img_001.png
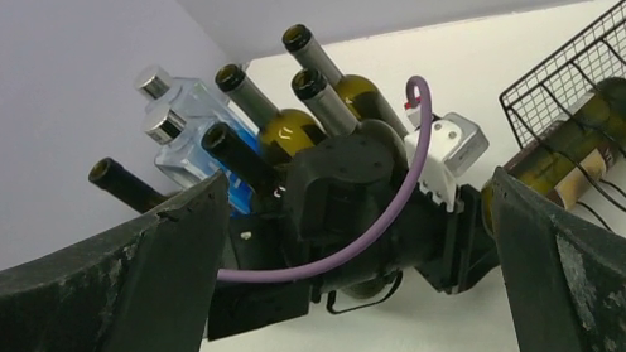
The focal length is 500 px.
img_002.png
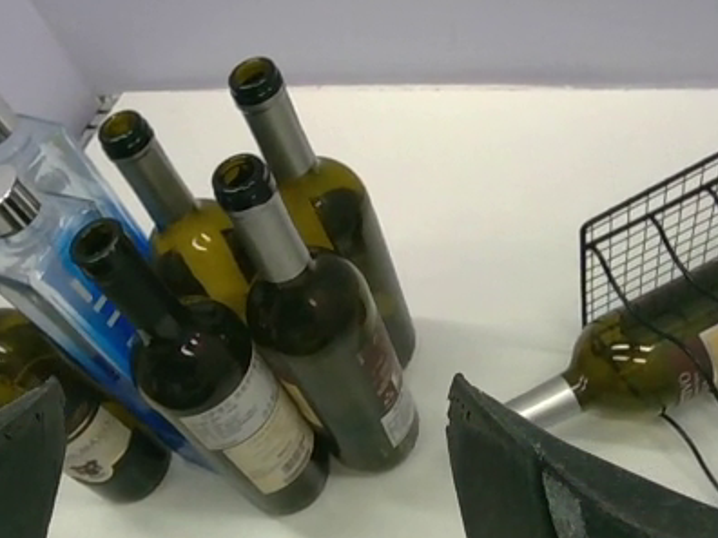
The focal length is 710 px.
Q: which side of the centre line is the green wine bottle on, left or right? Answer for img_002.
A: right
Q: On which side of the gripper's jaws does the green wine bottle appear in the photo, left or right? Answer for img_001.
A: right
